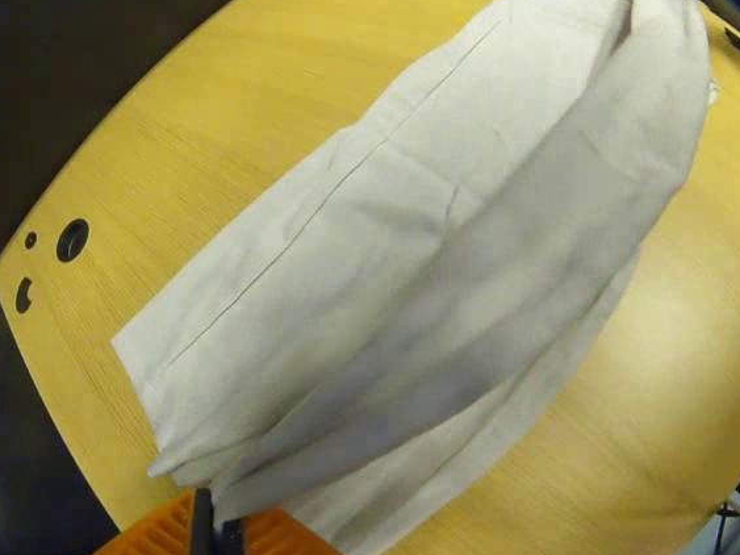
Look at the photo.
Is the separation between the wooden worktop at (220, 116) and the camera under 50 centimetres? Yep
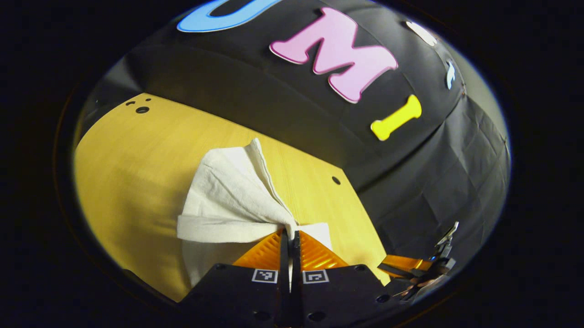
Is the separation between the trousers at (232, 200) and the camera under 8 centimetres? Nope
